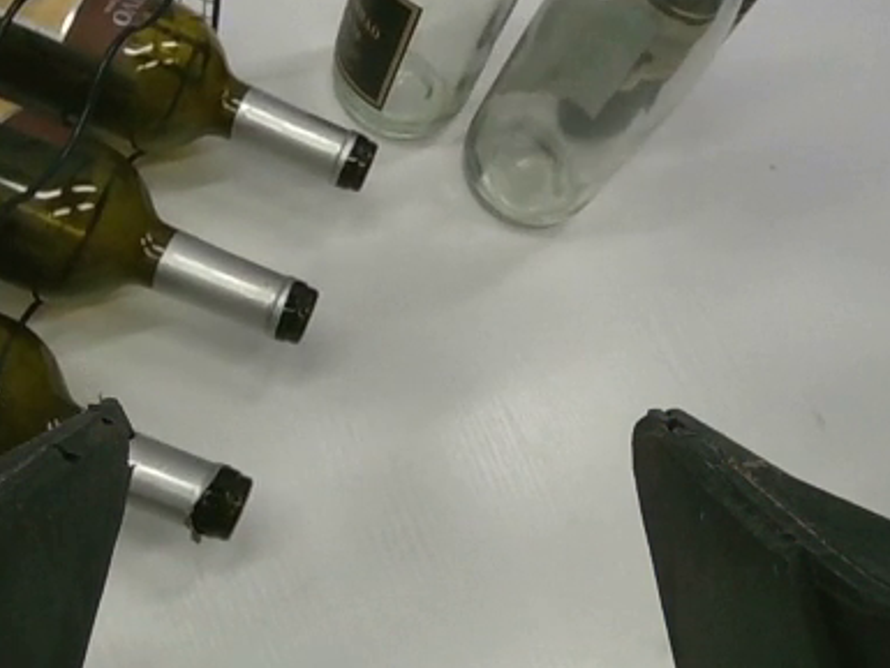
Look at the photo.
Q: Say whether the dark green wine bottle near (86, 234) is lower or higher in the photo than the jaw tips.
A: higher
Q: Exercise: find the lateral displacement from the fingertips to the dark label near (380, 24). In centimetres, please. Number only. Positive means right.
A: -1.6
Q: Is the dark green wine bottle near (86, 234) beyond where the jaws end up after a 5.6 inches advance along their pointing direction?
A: yes
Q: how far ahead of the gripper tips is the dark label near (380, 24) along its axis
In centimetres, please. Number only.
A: 32.0
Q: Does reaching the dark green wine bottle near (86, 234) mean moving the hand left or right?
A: left
